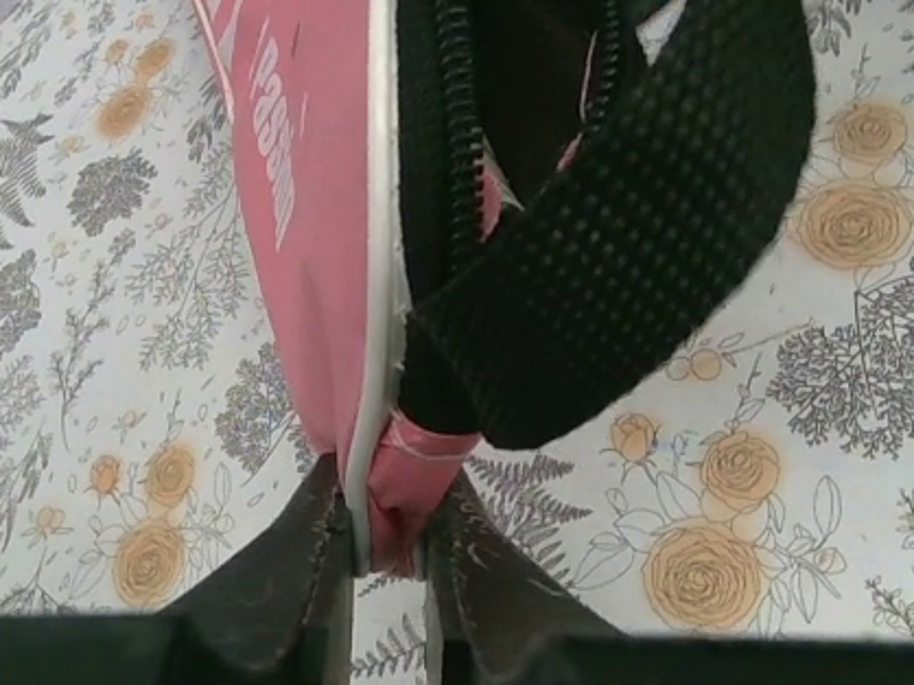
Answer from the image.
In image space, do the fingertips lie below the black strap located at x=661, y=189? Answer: Yes.
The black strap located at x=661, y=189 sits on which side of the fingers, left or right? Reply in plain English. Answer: Right, no doubt.
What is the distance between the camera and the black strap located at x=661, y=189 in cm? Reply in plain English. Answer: Roughly 7.5 cm from the viewpoint.
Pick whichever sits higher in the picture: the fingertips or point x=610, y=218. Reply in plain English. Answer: In the picture, point x=610, y=218 appears higher than the fingertips.
